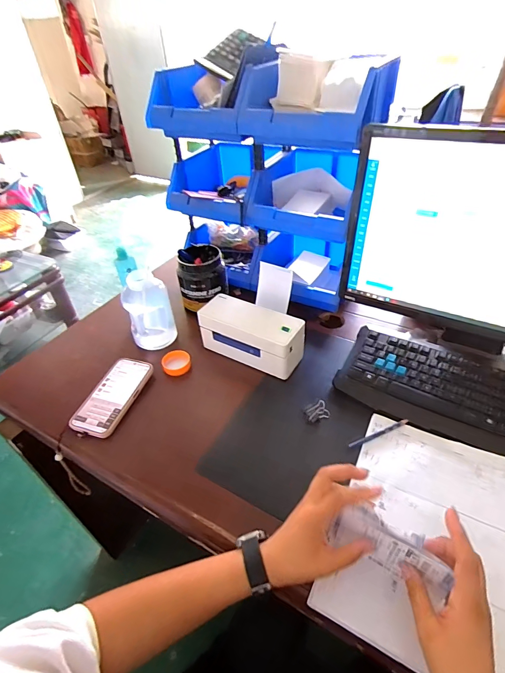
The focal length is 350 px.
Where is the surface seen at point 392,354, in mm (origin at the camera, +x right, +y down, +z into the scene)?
(259, 33, 655)

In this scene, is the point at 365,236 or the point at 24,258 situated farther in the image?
the point at 24,258

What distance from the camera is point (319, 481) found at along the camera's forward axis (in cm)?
42.1

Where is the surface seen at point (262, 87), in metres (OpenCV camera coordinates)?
(0.019, -0.464, 0.661)

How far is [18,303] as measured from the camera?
176.0 cm

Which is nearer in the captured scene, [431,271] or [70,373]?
[431,271]

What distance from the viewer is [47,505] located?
1293 millimetres

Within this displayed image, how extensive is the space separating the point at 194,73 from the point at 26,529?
1.519 metres

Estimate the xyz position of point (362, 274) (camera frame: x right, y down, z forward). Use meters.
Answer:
(0.210, -0.118, 0.677)

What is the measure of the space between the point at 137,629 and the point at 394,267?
0.634 metres

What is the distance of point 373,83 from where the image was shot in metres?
0.554

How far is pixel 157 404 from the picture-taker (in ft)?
2.287

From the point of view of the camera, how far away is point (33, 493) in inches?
51.99

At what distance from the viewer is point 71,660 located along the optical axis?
12.47 inches

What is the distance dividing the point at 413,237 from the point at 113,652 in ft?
2.264

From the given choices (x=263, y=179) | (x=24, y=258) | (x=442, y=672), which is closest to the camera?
(x=442, y=672)

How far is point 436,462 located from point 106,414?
544 millimetres

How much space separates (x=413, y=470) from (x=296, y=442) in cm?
17.8

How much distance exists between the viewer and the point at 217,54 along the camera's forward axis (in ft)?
2.479

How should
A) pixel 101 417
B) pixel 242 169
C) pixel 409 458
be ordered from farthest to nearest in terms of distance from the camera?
1. pixel 242 169
2. pixel 101 417
3. pixel 409 458

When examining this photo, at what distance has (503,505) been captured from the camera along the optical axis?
477 mm

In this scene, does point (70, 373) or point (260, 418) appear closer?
point (260, 418)

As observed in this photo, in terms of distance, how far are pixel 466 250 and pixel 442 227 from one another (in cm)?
5.8
